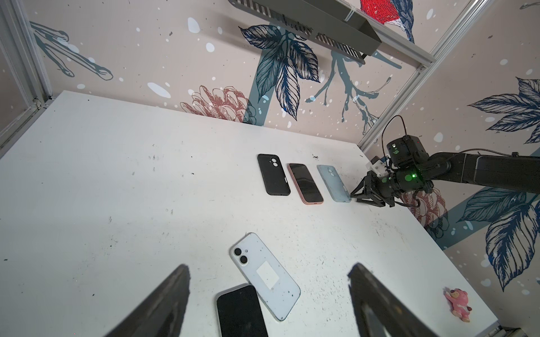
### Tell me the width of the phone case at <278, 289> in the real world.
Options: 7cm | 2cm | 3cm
7cm

